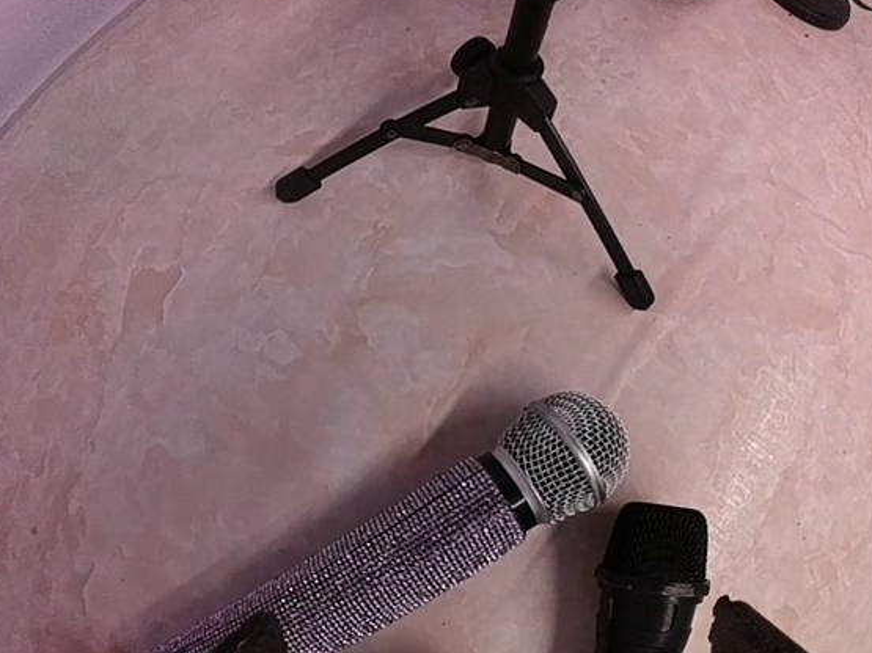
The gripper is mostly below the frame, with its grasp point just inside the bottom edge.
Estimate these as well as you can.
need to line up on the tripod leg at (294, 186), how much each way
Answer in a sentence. You point straight at the tripod leg at (294, 186) after moving 0.097 m to the left and 0.057 m up.
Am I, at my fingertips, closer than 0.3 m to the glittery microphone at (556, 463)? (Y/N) Y
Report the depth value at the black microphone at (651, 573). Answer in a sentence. The camera is separated from the black microphone at (651, 573) by 0.200 m.
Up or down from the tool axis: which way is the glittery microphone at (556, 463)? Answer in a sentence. In the gripper's frame, the vertical direction toward the glittery microphone at (556, 463) is down.
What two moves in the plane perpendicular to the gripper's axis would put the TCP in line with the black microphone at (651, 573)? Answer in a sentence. The sideways and vertical offset from the gripper's axis to the black microphone at (651, 573) is 0.061 m to the right and 0.073 m down.
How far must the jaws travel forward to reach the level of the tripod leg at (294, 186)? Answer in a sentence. The approach depth from the fingertips to the tripod leg at (294, 186) is about 0.201 m.
